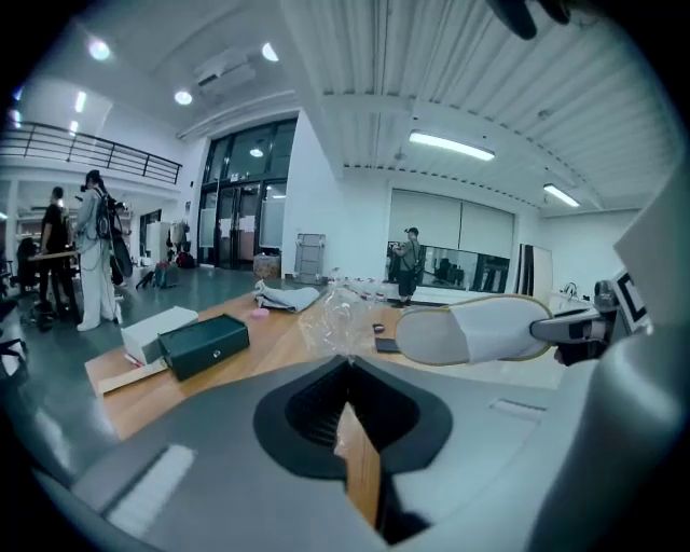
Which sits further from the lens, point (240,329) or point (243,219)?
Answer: point (243,219)
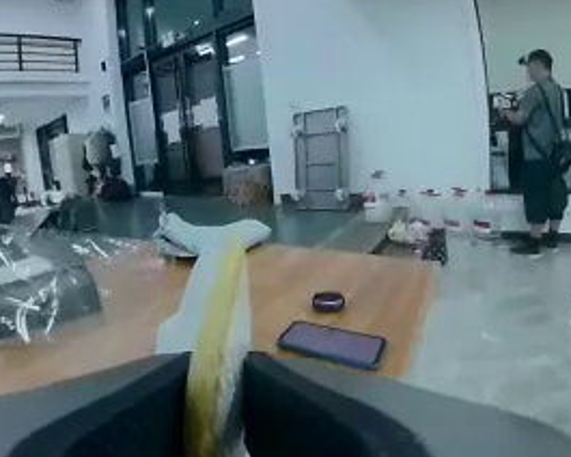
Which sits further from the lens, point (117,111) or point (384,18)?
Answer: point (117,111)
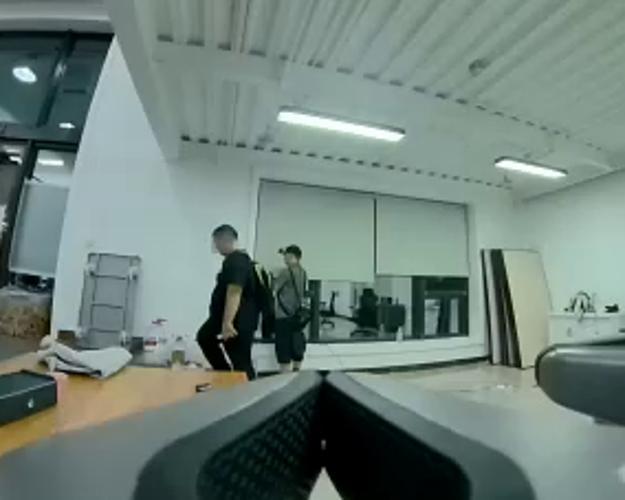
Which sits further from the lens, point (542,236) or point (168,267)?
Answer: point (542,236)
